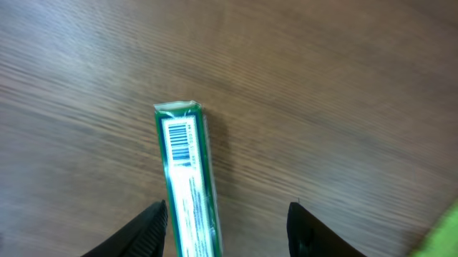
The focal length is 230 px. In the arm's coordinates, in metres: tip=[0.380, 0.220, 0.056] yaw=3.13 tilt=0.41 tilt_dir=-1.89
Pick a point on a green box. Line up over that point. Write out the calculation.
Green box: pixel (180, 117)
Where the gripper would land: (214, 175)
Gap right in the picture ≈ -0.020 m
Gap up in the picture ≈ 0.039 m
Picture right, in the arm's axes = (cos(yaw), sin(yaw)) = (cos(3.13), sin(3.13)) = (-1.000, 0.012)
Picture up, in the arm's axes = (-sin(yaw), cos(yaw)) = (-0.012, -1.000)
Move = gap right · picture right + gap up · picture up = -0.020 · (-1.000, 0.012) + 0.039 · (-0.012, -1.000) = (0.020, -0.039) m
Goal = tip + move = (0.380, 0.220) + (0.020, -0.039) = (0.400, 0.181) m
Distance to move = √(0.020² + (-0.039)²) = 0.044 m
Lined up before the move (within 0.02 m)? 0.044 ≥ 0.02, so no
